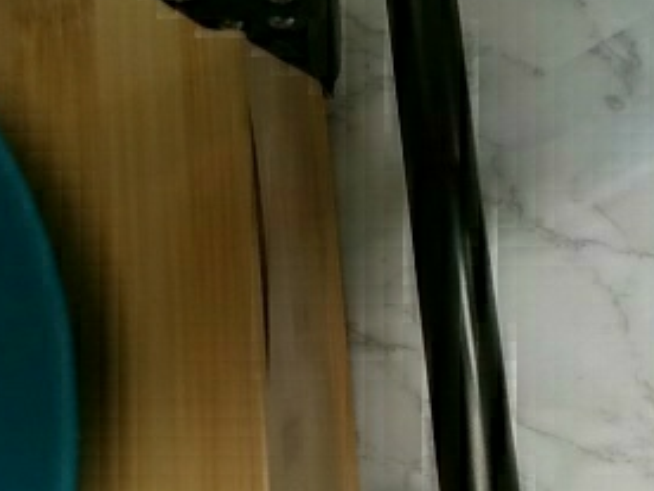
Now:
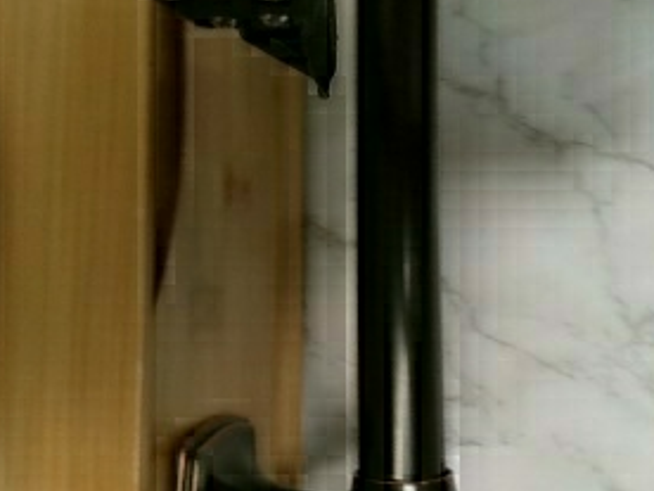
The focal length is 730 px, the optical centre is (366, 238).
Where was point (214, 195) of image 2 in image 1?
[289, 331]
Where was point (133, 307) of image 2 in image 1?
[257, 456]
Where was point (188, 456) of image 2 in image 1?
out of view
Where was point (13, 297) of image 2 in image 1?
[142, 456]
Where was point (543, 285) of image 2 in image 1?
[575, 376]
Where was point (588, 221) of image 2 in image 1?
[610, 313]
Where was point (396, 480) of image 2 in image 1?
out of view
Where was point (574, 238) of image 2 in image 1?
[599, 330]
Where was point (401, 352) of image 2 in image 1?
[480, 467]
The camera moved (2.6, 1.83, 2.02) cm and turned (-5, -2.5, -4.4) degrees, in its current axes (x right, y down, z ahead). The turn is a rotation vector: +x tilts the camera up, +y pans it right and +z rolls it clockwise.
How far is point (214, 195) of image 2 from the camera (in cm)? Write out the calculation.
Same point in image 1: (289, 331)
Lens distortion: small
With the camera's turn undone = (289, 331) rotated by (5, 2.5, 4.4) degrees = (317, 262)
Parallax in x = 317 − 214 = 103 px
Pixels from centre = 317 − 366 = -49 px
Depth = (focal length × move right − pixels from centre × move ahead) ÷ parallax = (730 × 2.6 − (-49) × 2.02) ÷ 103 = (1898 − (-98.98)) ÷ 103 = 1996.98 ÷ 103 = 19.4 cm
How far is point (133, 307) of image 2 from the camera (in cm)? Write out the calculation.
Same point in image 1: (257, 456)
Lens distortion: small
With the camera's turn undone = (257, 456) rotated by (5, 2.5, 4.4) degrees = (278, 380)
Parallax in x = 278 − 133 = 145 px
Pixels from centre = 278 − 366 = -88 px
Depth = (focal length × move right − pixels from centre × move ahead) ÷ parallax = (730 × 2.6 − (-88) × 2.02) ÷ 145 = (1898 − (-177.76)) ÷ 145 = 2075.76 ÷ 145 = 14.3 cm
